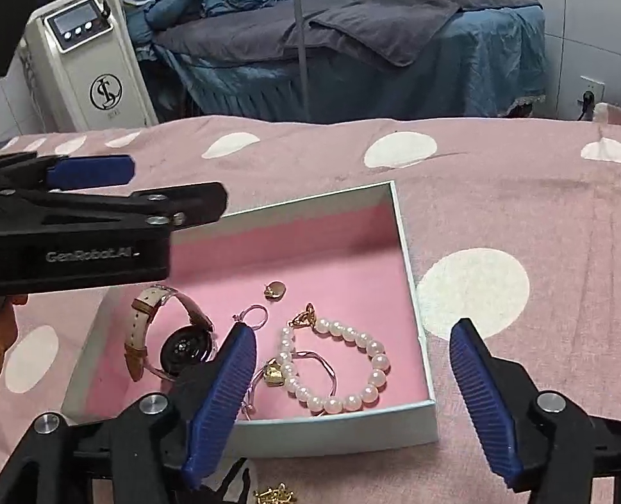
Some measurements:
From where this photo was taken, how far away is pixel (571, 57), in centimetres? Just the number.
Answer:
92.7
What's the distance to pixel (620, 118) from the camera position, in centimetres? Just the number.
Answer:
31.0
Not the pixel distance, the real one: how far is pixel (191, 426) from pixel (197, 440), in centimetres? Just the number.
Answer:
0.4
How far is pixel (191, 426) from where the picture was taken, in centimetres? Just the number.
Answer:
7.5
